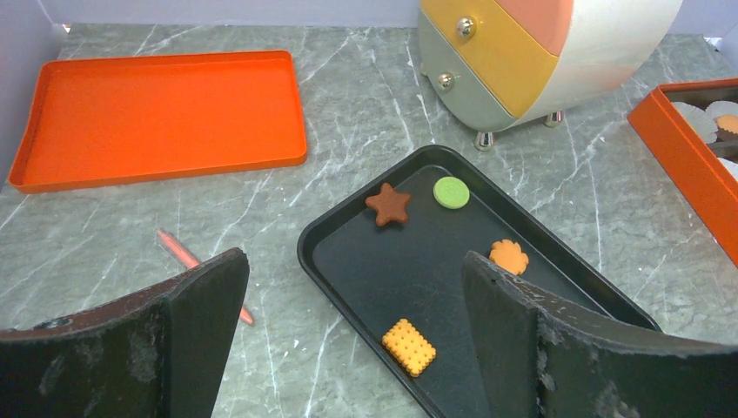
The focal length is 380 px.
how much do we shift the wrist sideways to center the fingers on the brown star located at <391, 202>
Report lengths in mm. right by 31mm
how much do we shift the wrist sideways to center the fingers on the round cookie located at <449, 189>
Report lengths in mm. right by 104mm
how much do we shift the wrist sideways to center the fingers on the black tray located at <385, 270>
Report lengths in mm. right by 24mm
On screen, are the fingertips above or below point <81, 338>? above
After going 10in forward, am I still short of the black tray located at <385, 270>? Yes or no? no
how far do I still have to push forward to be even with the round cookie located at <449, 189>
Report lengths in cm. approximately 23.2cm
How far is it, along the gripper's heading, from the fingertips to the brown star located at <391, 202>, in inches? approximately 7.8in
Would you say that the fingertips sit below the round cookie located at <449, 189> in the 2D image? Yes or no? yes
